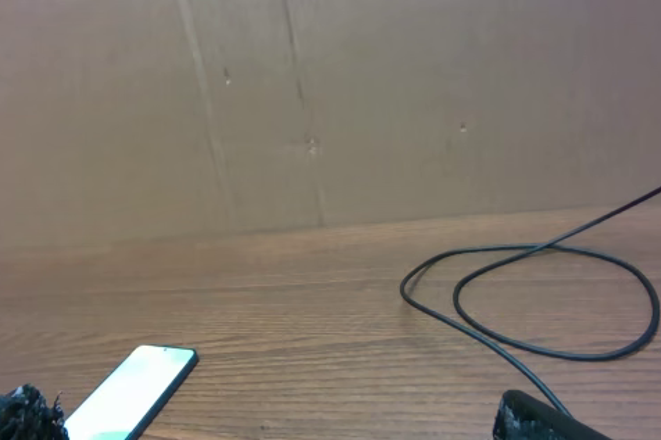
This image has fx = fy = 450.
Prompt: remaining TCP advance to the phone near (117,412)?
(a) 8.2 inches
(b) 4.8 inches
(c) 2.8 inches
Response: a

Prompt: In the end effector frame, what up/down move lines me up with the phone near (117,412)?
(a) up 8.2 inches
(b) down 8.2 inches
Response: b

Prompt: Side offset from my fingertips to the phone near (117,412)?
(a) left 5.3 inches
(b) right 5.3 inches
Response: a

